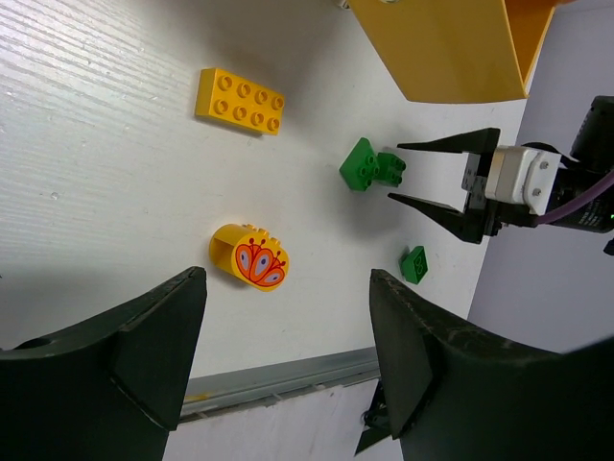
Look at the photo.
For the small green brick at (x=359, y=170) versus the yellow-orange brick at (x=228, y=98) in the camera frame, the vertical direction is down.
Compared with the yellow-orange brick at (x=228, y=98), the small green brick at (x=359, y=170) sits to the right in the photo.
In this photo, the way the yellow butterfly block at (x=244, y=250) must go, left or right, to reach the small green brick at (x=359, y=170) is right.
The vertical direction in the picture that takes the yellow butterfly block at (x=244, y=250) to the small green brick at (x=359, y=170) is up.
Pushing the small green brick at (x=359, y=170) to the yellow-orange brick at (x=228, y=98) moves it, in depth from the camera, closer
